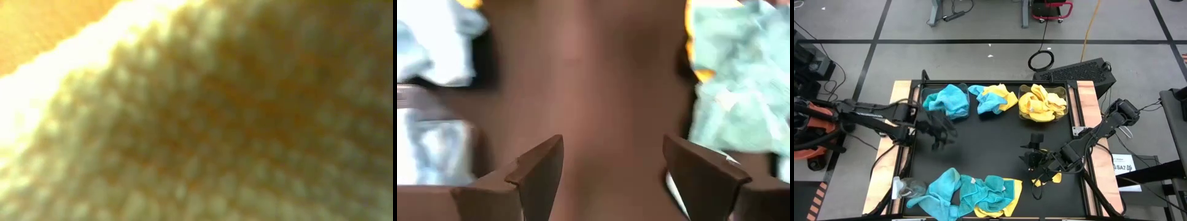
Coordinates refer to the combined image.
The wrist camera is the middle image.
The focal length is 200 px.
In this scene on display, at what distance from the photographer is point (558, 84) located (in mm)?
316

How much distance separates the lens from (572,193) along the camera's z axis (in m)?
0.277

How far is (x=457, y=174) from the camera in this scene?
0.231 meters

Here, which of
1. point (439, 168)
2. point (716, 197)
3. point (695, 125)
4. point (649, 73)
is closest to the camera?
point (716, 197)

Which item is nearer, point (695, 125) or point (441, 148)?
point (441, 148)

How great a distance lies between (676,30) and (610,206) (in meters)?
0.318

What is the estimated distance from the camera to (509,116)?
0.298 meters

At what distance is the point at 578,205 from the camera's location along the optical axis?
27.4 cm

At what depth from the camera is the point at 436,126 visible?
0.781ft

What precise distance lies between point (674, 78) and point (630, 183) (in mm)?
185

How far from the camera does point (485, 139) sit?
0.286m

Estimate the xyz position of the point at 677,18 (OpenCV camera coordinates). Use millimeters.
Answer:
(153, -175, 366)

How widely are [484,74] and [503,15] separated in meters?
0.113

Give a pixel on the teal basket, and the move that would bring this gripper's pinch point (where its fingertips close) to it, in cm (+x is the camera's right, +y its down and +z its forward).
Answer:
[744, 79], offset (20.0, -6.5, 16.7)

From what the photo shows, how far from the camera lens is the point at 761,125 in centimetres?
26.7

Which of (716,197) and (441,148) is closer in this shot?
(716,197)

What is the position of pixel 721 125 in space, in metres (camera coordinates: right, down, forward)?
(0.177, 0.018, 0.277)

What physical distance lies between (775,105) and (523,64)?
374 millimetres
